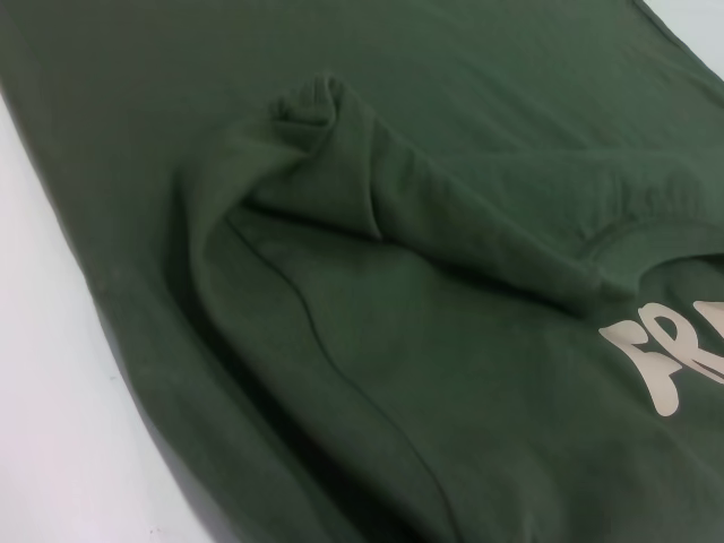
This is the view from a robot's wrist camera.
Measured from the camera, the farther of the spot at <37, 188> and the spot at <445, 295> is the spot at <445, 295>.
